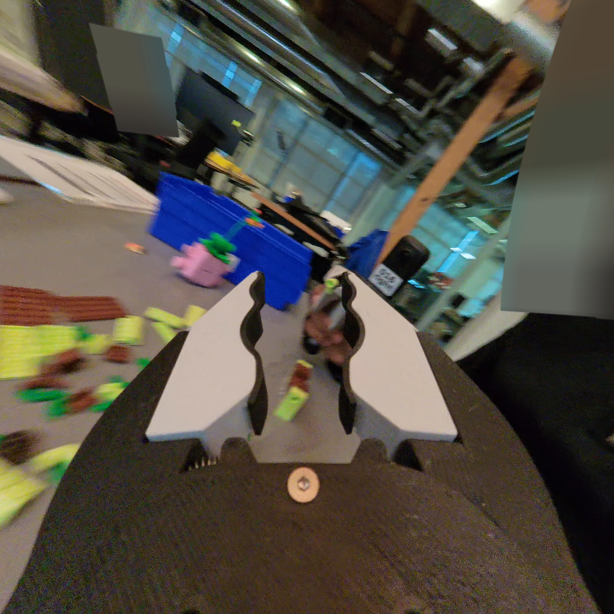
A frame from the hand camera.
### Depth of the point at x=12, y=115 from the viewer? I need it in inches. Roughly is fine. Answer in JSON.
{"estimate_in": 107}

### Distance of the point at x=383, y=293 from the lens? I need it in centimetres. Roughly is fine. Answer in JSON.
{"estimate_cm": 37}

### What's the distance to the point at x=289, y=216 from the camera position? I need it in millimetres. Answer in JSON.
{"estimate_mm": 1662}

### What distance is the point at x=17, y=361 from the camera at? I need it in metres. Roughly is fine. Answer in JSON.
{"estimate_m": 0.17}

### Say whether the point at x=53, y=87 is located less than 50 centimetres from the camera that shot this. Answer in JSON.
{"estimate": true}

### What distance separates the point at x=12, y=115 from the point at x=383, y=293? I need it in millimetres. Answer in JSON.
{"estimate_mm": 4373}

